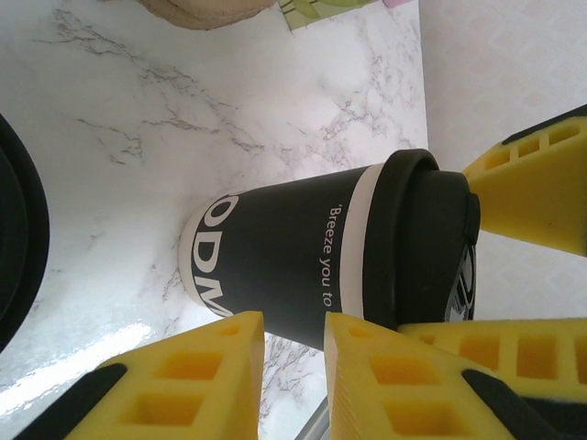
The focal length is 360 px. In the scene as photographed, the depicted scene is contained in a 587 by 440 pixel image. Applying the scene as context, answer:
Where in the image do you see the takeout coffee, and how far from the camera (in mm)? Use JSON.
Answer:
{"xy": [294, 258], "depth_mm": 124}

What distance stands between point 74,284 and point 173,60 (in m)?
0.111

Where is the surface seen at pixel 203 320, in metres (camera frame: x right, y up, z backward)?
(-0.046, -0.053, -0.186)

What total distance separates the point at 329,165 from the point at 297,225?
0.609 feet

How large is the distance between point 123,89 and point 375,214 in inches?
4.65

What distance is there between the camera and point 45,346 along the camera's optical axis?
0.126 meters

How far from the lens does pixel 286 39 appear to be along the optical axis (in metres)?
0.252

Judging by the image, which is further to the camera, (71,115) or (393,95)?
(393,95)

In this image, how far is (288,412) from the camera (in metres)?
0.251

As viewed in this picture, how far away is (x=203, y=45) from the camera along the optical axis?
0.188 metres

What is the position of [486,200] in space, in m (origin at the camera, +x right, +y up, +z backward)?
(0.081, 0.008, -0.148)

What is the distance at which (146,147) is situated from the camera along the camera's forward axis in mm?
160

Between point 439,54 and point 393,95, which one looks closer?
point 393,95

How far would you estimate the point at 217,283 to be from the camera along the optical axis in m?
0.154

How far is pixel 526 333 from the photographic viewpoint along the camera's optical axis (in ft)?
0.269

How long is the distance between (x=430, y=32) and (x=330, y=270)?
2.119ft

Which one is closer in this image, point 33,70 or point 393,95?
point 33,70

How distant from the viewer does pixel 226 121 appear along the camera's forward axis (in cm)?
20.2
